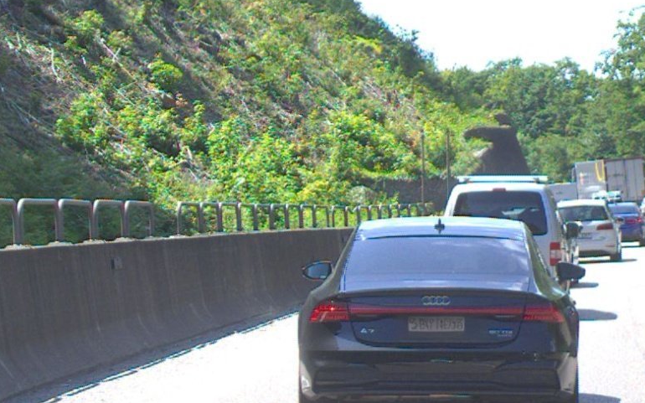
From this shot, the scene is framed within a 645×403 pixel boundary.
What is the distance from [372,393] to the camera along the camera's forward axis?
18.0 m

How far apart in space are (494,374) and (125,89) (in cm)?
6241

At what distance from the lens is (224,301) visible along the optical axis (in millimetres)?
33867

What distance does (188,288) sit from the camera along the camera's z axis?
102 feet

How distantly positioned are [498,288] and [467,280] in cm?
25

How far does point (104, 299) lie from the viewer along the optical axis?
26251mm

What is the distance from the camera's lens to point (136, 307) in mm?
27739

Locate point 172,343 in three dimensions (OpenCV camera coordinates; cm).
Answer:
(-150, 141, 2871)

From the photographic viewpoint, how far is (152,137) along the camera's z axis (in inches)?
3004

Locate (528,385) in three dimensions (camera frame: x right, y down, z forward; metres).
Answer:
(1.28, 1.14, 17.92)

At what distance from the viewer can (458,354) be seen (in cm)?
1807

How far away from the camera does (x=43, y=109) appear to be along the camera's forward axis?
7292 cm

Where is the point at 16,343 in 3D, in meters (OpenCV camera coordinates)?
(-2.34, 1.07, 21.89)

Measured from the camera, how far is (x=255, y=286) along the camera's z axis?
36822 millimetres

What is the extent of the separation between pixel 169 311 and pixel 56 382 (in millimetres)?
7222
